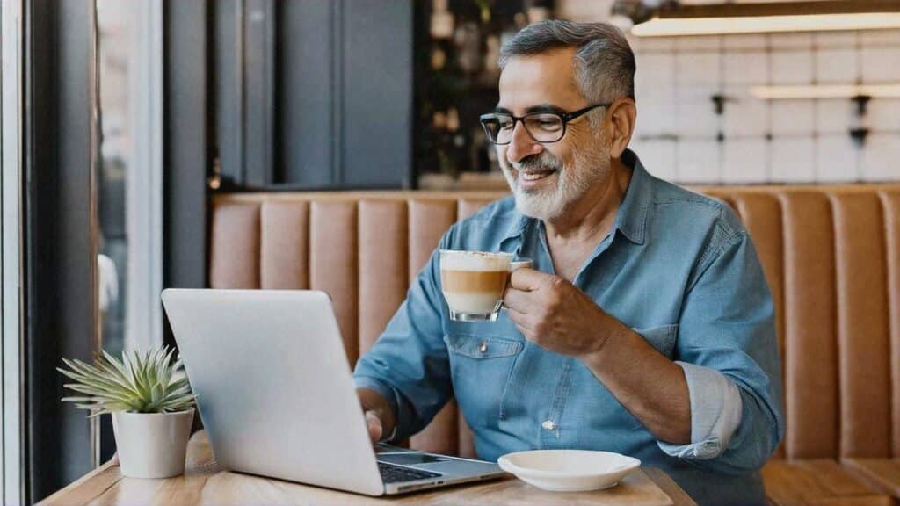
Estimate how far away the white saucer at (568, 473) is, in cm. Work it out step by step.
Endpoints: (497, 463), (641, 463)
True size ≈ 20.1 cm
Apparent size = 641 - 497 = 144 px
Focal length ≈ 1030 px
Depth = focal length × true size / apparent size = 1030 × 20.1 / 144 = 143.8 cm
